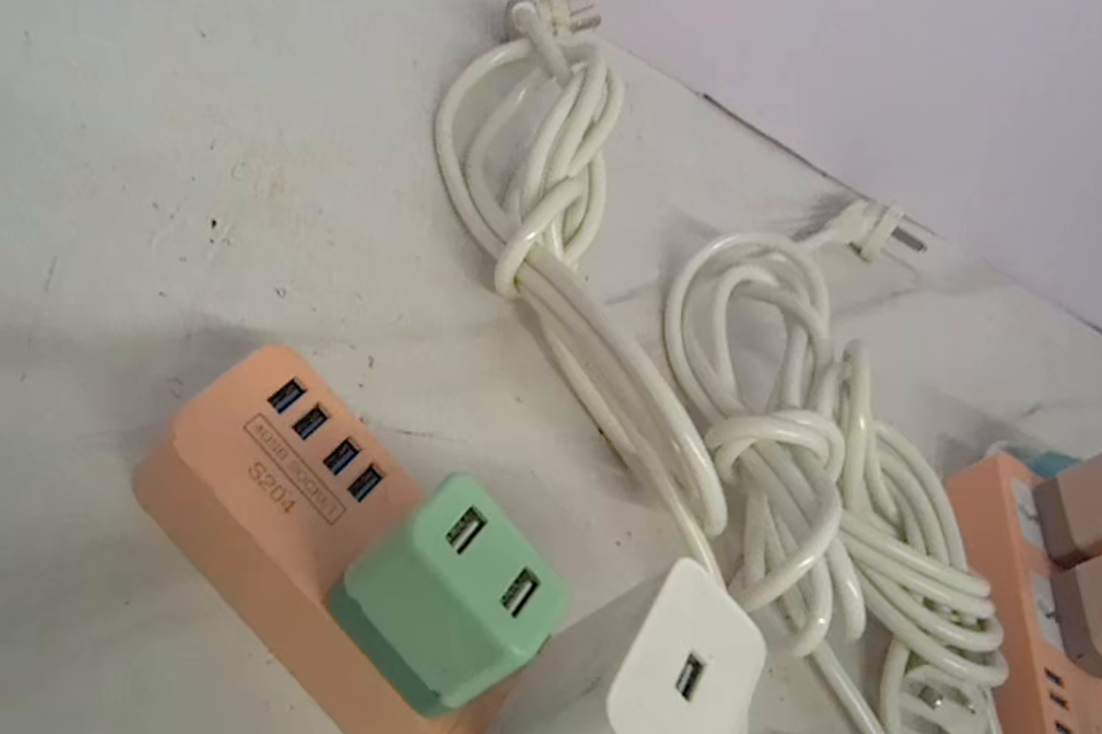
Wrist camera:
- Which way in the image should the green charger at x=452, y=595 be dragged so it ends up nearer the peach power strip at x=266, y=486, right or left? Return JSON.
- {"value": "left"}
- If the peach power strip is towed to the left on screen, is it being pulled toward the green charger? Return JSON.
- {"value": "no"}
